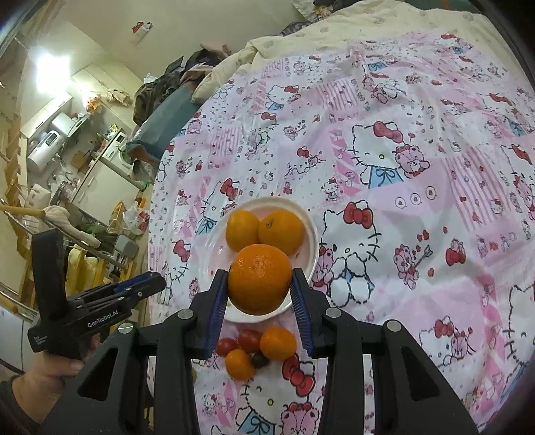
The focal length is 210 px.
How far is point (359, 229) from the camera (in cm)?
23.2
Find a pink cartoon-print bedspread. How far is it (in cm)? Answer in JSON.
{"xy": [404, 142], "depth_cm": 23.6}
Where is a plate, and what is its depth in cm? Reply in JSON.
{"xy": [218, 256], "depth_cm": 34.6}
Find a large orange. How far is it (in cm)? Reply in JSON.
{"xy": [260, 269], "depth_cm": 10.6}
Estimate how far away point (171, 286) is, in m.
0.345
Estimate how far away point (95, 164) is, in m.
1.912
